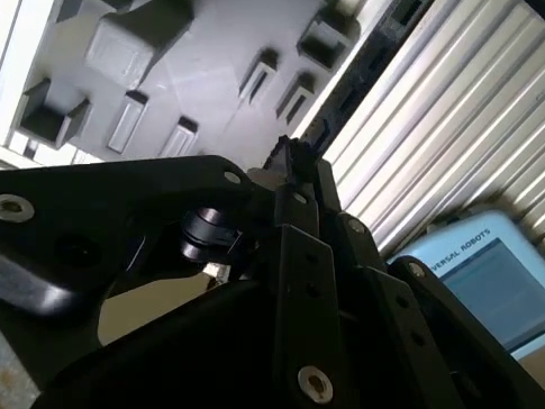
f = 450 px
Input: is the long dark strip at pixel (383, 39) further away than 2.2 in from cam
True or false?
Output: True
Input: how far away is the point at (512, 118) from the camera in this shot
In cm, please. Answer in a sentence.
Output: Seen from the camera, the point at (512, 118) lies at a depth of 38.2 cm.
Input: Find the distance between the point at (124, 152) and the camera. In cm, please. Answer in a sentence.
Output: The point at (124, 152) is at a depth of 39.5 cm.
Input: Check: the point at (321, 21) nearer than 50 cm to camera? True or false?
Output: True
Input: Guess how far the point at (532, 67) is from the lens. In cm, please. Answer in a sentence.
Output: The camera sees the point at (532, 67) at a depth of 35.8 cm.
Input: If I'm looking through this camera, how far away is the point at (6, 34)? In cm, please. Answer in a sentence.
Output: The point at (6, 34) has a depth from the camera of 35.1 cm.
